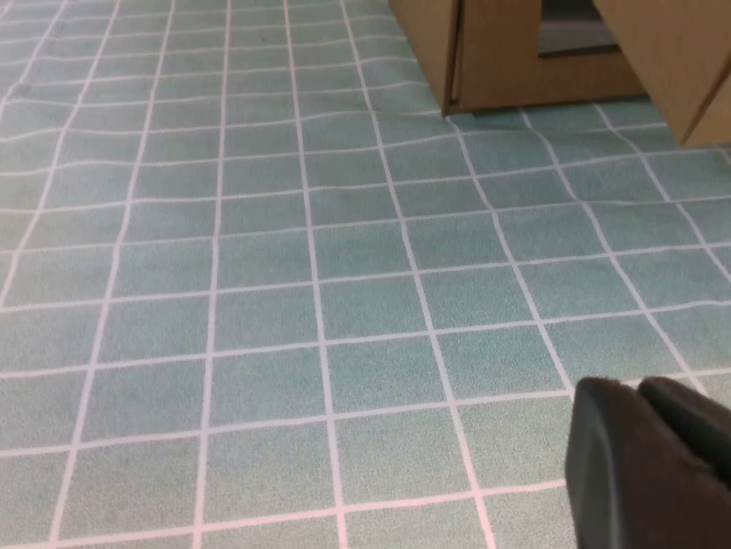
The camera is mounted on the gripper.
> I'm checking: the box at (513, 52) further than 0.26 meters from the camera? Reply YES or NO.
YES
> I'm checking: the spot at pixel (684, 209) further than 0.6 meters from the camera? Reply YES or NO.
NO
> I'm checking: the spot at pixel (468, 217) further than 0.2 meters from the camera? Reply YES or NO.
YES
> I'm checking: the spot at pixel (134, 448) further than 0.5 meters from the camera? Reply YES or NO.
NO
> I'm checking: the spot at pixel (351, 198) further than 0.3 meters from the camera? Reply YES or NO.
YES
> I'm checking: the spot at pixel (313, 241) further than 0.9 meters from the camera? Reply YES or NO.
NO
> Of the spot at pixel (452, 191) and the spot at pixel (369, 100), which one is farther from the camera?
the spot at pixel (369, 100)
> Checking: how far is the spot at pixel (351, 198) from the box at (513, 52)?
0.136 meters
